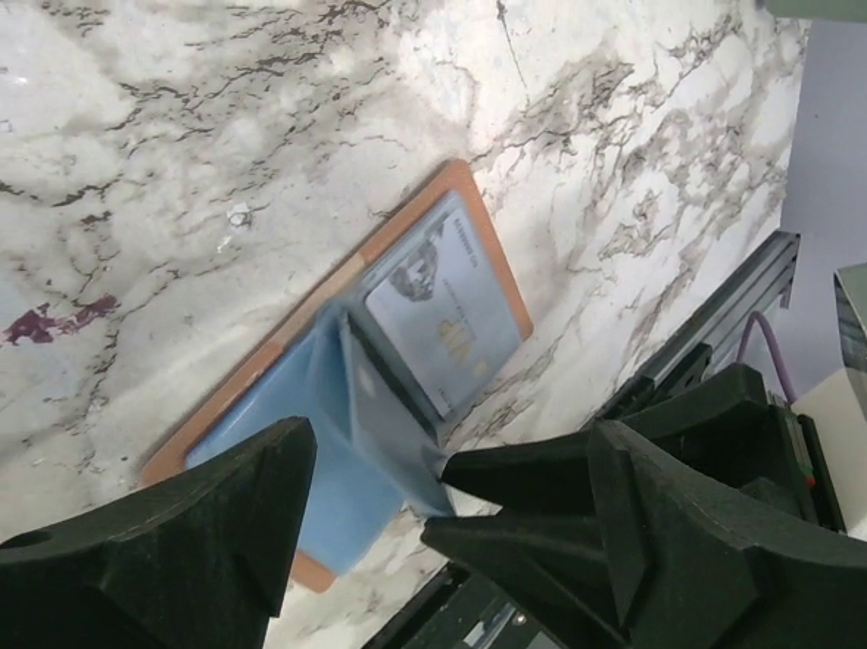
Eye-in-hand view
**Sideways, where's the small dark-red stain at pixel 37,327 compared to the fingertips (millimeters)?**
103 mm left

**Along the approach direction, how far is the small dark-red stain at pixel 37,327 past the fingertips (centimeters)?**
1.7 cm

